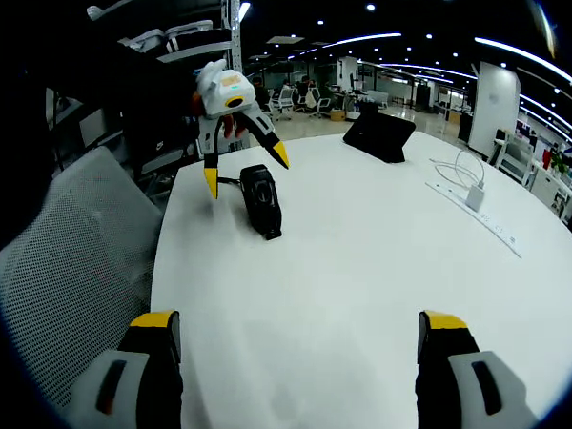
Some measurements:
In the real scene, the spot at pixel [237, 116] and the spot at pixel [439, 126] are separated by 602.8 centimetres, point to point.
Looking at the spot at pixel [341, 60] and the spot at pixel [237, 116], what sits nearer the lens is the spot at pixel [237, 116].
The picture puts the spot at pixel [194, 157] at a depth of 101.8 centimetres.
